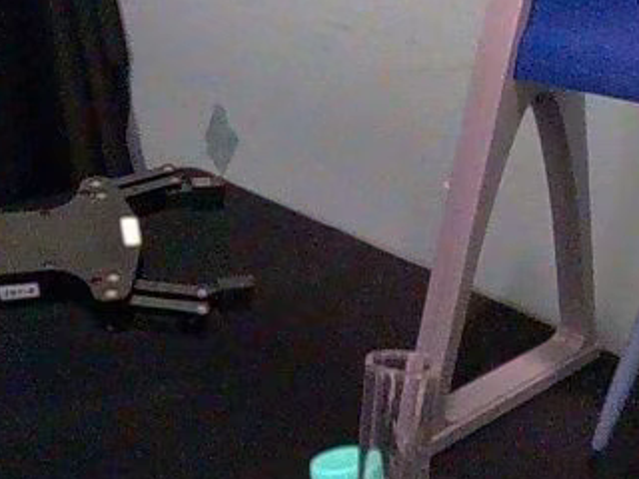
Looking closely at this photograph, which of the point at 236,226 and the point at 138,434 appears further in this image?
the point at 236,226

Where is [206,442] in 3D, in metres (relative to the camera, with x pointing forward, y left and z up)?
(0.452, 0.065, -0.118)

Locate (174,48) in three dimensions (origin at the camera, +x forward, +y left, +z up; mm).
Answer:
(894, 159, 209)

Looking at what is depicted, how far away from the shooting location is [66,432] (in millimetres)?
467

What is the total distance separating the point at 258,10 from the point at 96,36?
0.29m

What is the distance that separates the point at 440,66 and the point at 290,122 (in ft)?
0.68

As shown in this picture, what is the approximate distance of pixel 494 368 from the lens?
0.52 meters

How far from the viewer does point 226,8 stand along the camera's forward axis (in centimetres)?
78.7

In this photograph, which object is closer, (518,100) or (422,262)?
(518,100)

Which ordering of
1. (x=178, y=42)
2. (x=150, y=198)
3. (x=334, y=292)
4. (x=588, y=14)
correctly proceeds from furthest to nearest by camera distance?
1. (x=178, y=42)
2. (x=334, y=292)
3. (x=150, y=198)
4. (x=588, y=14)

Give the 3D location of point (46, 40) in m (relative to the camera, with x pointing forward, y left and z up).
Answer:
(0.939, 0.314, 0.228)

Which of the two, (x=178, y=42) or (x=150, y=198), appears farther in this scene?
(x=178, y=42)

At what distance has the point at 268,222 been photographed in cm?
76.5

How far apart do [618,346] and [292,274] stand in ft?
0.88

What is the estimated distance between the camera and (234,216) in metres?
0.79

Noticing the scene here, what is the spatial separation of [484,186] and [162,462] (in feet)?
0.76

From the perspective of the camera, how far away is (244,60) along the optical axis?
31.11 inches

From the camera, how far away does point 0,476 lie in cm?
43.2

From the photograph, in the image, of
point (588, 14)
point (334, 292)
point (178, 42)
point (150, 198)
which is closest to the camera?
point (588, 14)

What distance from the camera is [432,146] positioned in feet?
2.03

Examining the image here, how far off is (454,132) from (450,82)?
0.122 feet

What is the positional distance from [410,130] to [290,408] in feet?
0.86

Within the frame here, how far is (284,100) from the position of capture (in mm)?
758
